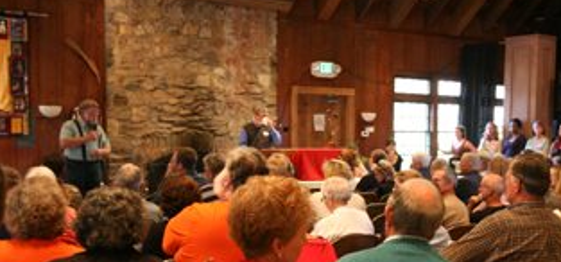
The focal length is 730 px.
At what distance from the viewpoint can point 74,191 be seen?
12.8ft

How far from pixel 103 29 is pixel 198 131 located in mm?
1938

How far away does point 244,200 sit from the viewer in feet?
5.73

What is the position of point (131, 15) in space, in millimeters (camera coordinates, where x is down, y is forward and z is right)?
(-1598, 10613, -2050)

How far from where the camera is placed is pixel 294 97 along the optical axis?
1236cm

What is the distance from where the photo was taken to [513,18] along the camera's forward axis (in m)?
14.8

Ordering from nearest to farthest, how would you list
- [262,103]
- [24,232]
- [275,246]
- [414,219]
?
[275,246] < [414,219] < [24,232] < [262,103]

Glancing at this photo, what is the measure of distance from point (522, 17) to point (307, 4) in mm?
4984

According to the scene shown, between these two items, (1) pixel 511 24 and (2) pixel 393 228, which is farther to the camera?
(1) pixel 511 24

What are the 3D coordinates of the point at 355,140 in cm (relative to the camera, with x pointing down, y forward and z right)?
(18, 1299, 137)

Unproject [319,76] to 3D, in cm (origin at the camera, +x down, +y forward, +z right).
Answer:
(-93, 1262, 70)

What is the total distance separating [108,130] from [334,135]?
13.6 feet

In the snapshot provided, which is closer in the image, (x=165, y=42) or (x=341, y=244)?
(x=341, y=244)

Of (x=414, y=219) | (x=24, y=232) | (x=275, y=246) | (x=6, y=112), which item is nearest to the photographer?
(x=275, y=246)

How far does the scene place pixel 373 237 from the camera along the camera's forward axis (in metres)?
3.88

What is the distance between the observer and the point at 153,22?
10768mm

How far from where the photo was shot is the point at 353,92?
12989 mm

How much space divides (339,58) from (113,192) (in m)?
10.7

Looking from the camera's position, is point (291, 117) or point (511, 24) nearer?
point (291, 117)

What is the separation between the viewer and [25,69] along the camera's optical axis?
33.2 ft

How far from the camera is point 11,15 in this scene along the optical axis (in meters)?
10.0

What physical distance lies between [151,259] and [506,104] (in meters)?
12.2

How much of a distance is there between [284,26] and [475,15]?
14.0 ft
